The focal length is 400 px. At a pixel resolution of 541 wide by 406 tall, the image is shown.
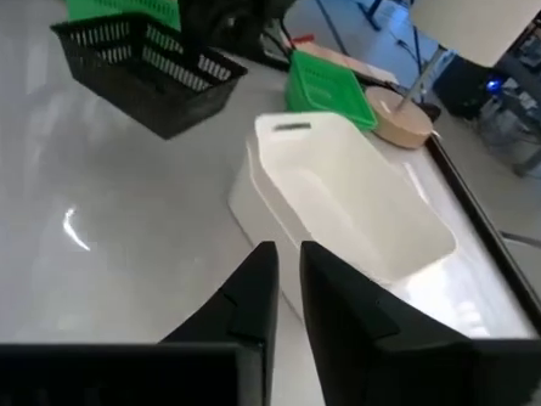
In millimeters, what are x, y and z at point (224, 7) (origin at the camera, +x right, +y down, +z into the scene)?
(-48, -201, 401)

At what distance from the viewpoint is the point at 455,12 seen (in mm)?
554

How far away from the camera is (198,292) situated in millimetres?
345

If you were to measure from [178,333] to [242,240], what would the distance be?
1.135ft

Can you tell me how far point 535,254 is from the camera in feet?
8.134

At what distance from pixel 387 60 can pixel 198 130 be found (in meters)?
3.660

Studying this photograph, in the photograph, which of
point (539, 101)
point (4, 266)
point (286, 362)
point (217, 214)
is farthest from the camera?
point (539, 101)

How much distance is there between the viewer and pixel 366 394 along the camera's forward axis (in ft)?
0.214

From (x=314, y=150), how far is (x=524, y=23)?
379 mm

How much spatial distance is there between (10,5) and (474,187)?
2857mm

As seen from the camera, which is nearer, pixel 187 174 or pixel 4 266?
pixel 4 266

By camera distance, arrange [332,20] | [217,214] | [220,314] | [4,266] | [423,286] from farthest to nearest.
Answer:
1. [332,20]
2. [423,286]
3. [217,214]
4. [4,266]
5. [220,314]

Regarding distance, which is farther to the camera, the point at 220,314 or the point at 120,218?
the point at 120,218

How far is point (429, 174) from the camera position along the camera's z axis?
673 millimetres

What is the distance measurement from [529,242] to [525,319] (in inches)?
95.64

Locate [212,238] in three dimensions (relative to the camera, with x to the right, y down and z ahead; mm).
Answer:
(-58, 35, 390)

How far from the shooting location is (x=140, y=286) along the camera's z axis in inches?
12.83

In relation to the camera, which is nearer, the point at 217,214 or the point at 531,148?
the point at 217,214

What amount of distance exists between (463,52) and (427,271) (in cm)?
32.8

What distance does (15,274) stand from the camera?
0.290 metres

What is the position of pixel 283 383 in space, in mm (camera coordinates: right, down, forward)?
(11, 145, 322)

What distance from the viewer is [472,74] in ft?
11.000

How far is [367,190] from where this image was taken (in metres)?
0.452
